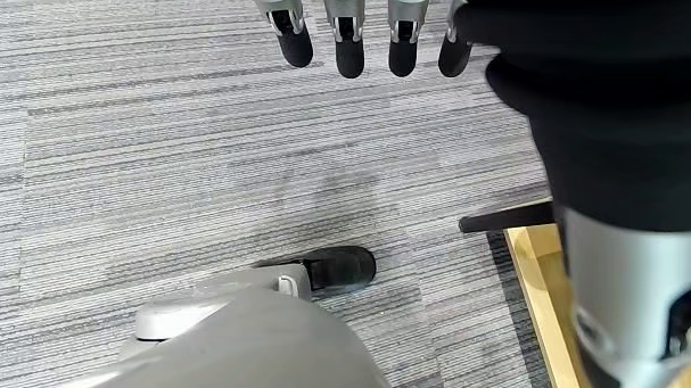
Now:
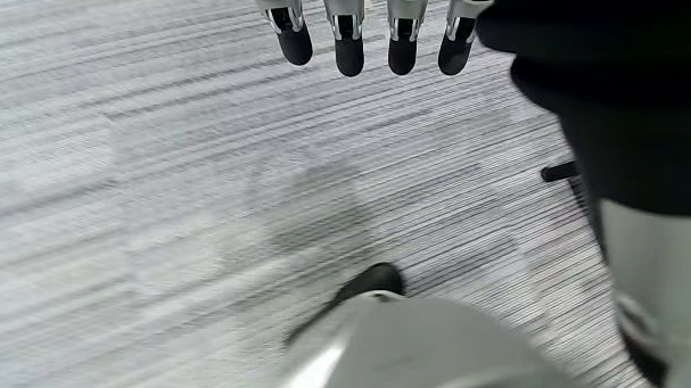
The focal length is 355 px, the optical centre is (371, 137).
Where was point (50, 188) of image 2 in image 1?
out of view
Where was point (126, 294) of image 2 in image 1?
[9, 290]
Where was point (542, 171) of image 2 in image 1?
[461, 220]
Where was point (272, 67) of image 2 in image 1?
[201, 82]
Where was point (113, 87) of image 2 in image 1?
[39, 83]
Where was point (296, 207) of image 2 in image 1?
[194, 226]
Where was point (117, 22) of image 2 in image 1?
[58, 20]
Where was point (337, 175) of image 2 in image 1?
[244, 199]
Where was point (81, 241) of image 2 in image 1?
out of view
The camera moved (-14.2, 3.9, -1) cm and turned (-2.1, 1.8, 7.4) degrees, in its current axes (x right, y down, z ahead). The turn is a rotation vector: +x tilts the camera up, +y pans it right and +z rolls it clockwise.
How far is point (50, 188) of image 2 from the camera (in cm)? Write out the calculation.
In image 1: out of view, so can't triangulate
Depth by eye: about 47.4 cm
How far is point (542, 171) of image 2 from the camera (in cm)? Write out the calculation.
In image 1: (461, 220)
Lens distortion: small
With the camera's turn undone = (461, 220) rotated by (2.1, -1.8, -7.4) degrees = (458, 194)
Parallax in x = 458 - 542 = -84 px
Pixels from centre = 458 - 371 = 87 px
Depth = (focal length * move right - pixels from centre * move ahead) / parallax = (355 * (-14.2) - 87 * (-1)) / (-84) = (-5041 - (-87)) / (-84) = -4954 / (-84) = 59.0 cm
